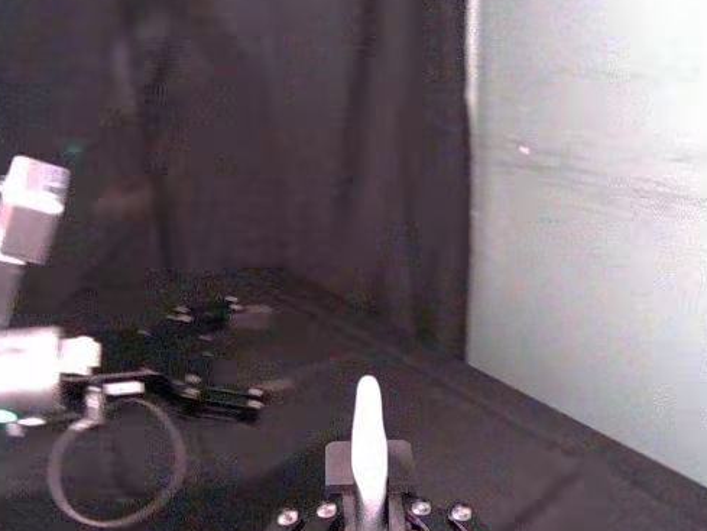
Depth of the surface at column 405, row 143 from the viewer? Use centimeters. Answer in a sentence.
In camera coordinates, the surface at column 405, row 143 has a depth of 87.2 centimeters.
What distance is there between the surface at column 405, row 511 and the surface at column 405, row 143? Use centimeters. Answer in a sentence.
As the crow flies, the surface at column 405, row 511 to the surface at column 405, row 143 is 78.0 centimeters.
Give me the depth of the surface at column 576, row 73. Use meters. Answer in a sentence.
The surface at column 576, row 73 sits 0.741 meters from the camera.
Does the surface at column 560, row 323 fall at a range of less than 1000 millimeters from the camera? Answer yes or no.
Yes.
